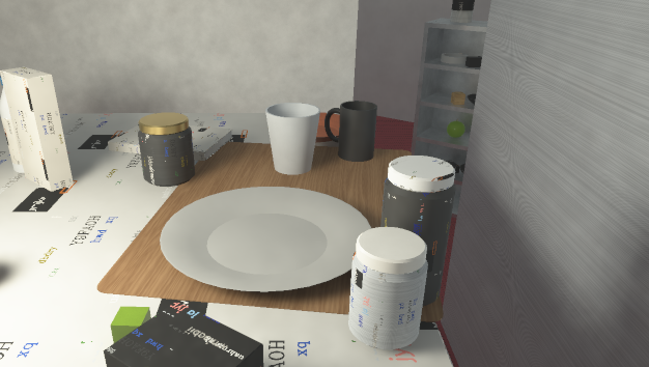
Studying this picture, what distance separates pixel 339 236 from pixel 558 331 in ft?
1.469

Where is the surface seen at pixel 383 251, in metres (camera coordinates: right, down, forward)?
(0.052, 0.061, 0.464)

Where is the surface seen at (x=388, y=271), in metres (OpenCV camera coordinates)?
(0.055, 0.077, 0.455)

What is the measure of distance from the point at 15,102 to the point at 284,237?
18.65 inches

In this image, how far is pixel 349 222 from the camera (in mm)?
696

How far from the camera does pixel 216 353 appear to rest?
1.269 feet

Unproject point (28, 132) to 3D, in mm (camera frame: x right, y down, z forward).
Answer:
(-456, -79, 772)

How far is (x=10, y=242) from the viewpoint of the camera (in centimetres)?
65.0

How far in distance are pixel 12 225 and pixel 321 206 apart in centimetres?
43.2

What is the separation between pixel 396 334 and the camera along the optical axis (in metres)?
0.480

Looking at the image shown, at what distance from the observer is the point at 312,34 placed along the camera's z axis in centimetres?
121.7

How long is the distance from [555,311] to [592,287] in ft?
0.393

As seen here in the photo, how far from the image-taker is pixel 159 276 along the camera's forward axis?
0.591 metres

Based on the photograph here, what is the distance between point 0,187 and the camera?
80.2cm

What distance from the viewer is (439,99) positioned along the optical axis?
2064 mm

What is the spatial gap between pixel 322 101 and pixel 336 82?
5.6cm

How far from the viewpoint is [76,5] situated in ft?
3.779
